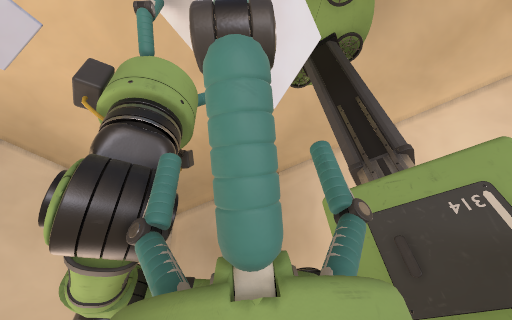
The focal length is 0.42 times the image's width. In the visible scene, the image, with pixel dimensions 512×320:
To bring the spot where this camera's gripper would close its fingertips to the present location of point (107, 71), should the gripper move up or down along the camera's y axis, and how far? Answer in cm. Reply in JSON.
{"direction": "up", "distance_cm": 5.6}

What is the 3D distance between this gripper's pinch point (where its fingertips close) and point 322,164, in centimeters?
5.6

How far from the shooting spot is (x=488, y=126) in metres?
1.390

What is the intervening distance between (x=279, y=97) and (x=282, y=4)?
12.3 centimetres

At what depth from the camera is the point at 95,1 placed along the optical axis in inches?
38.65

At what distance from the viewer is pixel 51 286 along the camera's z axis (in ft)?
4.732

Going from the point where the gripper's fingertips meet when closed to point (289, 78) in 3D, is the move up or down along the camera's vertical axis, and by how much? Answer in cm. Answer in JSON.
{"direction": "up", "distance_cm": 9.9}

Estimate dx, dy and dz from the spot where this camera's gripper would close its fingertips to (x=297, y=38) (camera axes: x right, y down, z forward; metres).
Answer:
(0.070, -0.158, 0.208)

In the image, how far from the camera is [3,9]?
11.83 inches

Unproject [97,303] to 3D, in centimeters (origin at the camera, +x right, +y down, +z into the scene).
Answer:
(-16.2, 14.7, 23.1)

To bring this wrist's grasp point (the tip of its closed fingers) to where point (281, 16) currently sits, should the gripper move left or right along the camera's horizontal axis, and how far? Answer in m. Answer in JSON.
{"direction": "right", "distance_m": 0.043}

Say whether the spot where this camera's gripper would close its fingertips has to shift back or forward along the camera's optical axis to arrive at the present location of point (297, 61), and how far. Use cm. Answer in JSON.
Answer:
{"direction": "forward", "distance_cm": 21.6}

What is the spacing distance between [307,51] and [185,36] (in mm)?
184

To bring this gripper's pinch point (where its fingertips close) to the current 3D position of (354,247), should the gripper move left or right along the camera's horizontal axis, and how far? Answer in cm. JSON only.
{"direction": "right", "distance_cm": 5.1}

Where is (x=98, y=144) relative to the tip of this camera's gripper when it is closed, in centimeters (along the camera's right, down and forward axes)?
(-10.1, 1.3, 2.5)

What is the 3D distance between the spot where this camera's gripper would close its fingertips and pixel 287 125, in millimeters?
1548

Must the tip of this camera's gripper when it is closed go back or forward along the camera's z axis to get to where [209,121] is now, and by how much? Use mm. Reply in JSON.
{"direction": "back", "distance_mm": 87}

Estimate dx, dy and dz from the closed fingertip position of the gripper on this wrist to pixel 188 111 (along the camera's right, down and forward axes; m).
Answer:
(-0.054, -0.020, 0.075)

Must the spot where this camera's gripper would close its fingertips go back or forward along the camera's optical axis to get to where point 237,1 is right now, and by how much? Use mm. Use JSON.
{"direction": "back", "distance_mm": 88}

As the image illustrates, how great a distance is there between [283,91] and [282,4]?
0.374 ft
